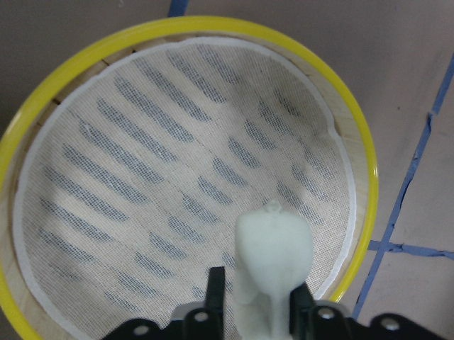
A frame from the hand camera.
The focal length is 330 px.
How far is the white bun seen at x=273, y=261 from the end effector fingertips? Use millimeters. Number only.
20
